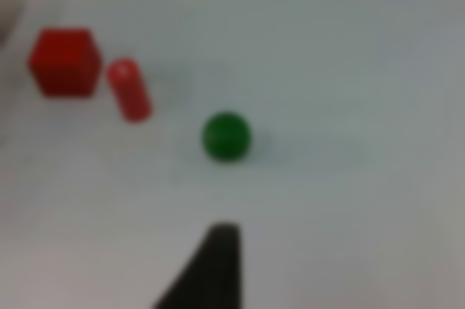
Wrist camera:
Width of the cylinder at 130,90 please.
2.8 centimeters.

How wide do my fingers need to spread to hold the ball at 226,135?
4.3 centimeters.

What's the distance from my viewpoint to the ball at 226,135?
44.8 centimeters.

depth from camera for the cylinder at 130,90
47.0 centimeters.

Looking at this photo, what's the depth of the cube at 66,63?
49.1 centimeters.

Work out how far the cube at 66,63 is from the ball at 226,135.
17.0 centimeters.

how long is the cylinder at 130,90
6.4 centimeters.

